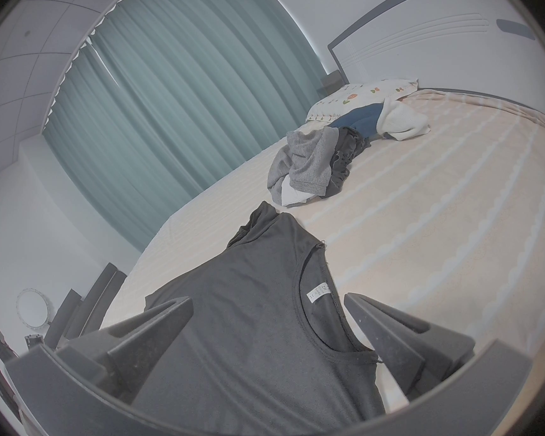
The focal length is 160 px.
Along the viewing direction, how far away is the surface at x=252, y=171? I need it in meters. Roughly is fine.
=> around 0.90 meters
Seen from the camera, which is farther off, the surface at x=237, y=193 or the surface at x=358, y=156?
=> the surface at x=237, y=193
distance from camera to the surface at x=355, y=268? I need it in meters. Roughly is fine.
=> around 0.21 meters
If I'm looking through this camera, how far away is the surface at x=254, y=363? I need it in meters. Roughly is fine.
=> around 0.17 meters
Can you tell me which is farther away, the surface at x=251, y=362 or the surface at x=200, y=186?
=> the surface at x=200, y=186
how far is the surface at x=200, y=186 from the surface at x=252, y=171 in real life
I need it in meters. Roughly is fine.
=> around 1.02 meters
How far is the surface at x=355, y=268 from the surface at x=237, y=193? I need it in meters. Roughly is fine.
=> around 0.64 meters
